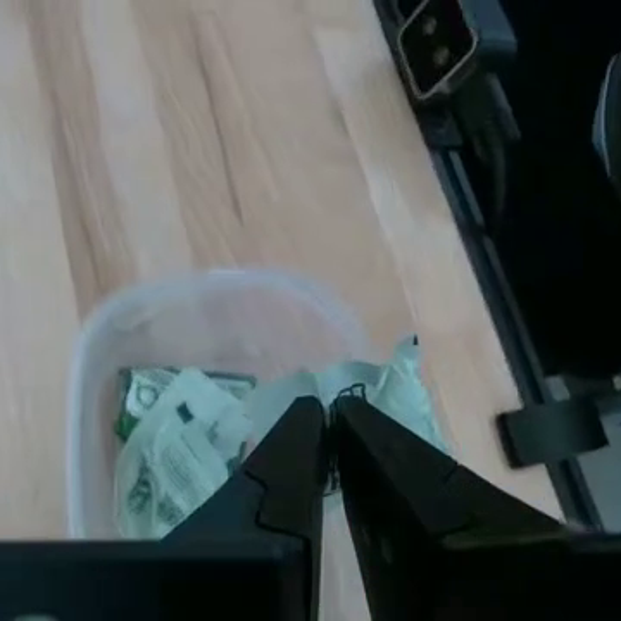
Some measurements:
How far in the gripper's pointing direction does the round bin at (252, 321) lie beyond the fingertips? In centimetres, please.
That'd be 11.7 cm.
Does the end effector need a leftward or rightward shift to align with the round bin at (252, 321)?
The answer is left.
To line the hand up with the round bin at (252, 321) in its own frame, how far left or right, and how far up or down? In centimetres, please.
Go 1.9 cm to the left and 2.5 cm down.
